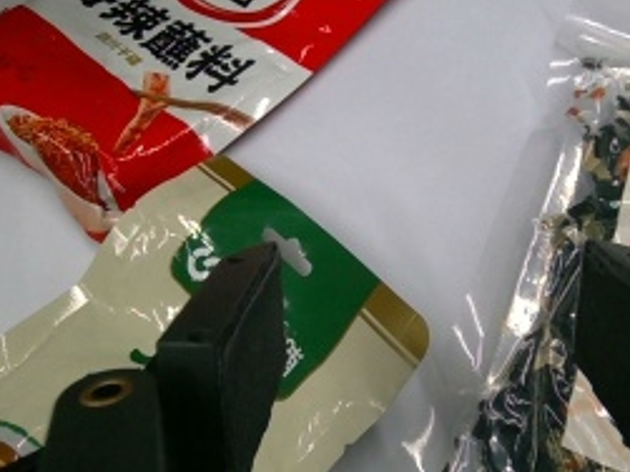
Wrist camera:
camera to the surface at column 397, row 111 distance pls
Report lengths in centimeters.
I'd say 23.4 cm.
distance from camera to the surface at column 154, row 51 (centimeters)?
It's 26.2 cm away.
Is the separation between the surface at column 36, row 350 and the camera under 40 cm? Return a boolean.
True
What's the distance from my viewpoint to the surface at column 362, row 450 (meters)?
It's about 0.177 m away.
